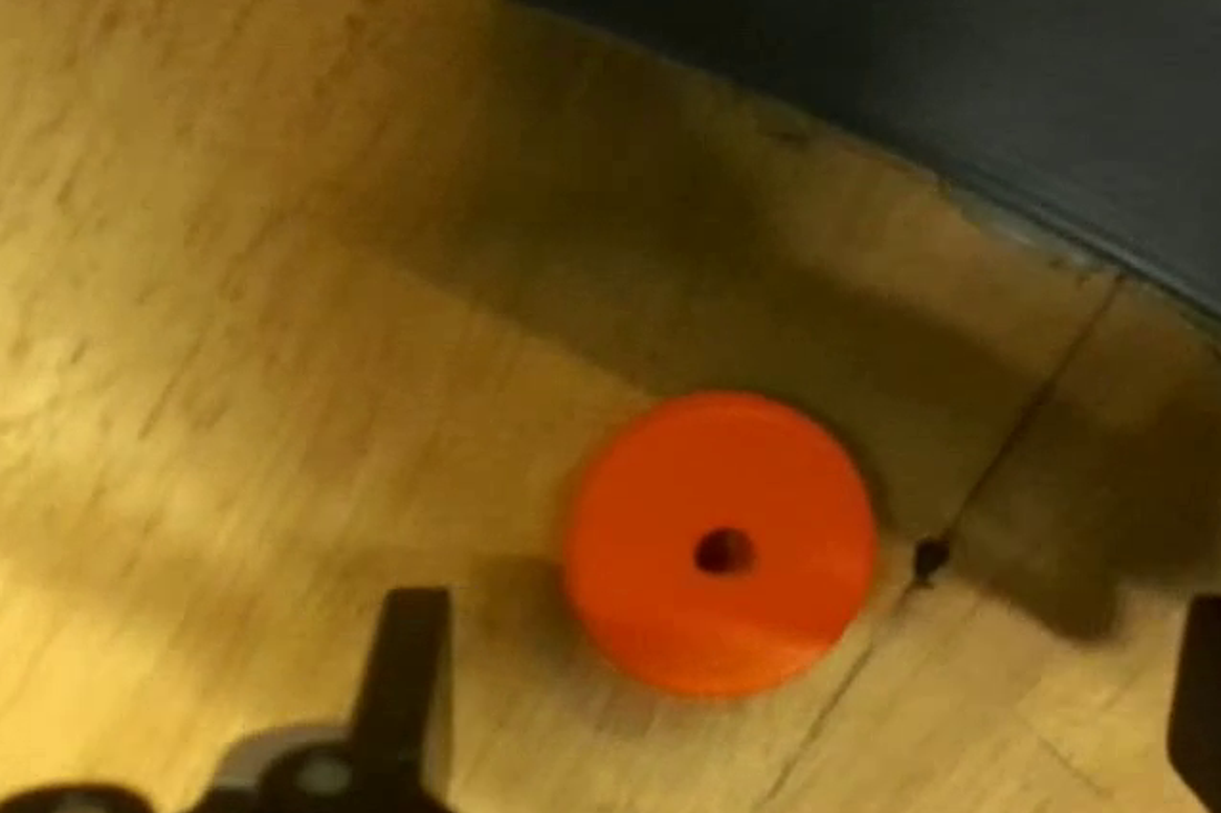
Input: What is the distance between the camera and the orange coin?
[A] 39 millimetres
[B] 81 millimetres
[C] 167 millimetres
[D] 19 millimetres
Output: C
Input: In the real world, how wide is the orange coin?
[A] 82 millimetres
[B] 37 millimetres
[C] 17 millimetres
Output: B
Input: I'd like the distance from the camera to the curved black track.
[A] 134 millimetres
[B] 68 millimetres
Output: A
